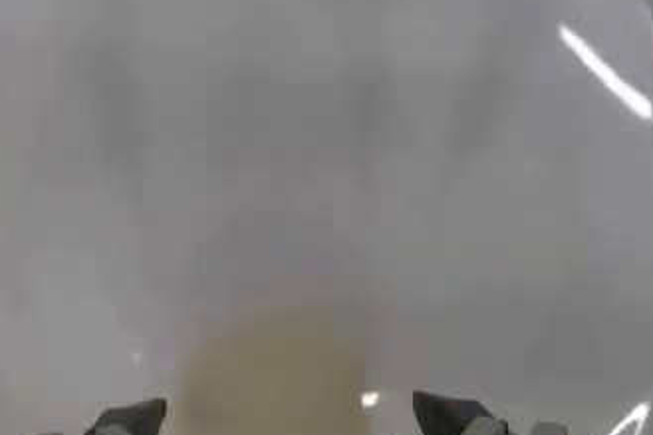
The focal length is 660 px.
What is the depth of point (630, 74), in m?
0.28
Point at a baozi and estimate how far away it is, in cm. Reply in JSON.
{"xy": [280, 390], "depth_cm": 27.8}
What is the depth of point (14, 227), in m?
0.26
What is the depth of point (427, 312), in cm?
28.2
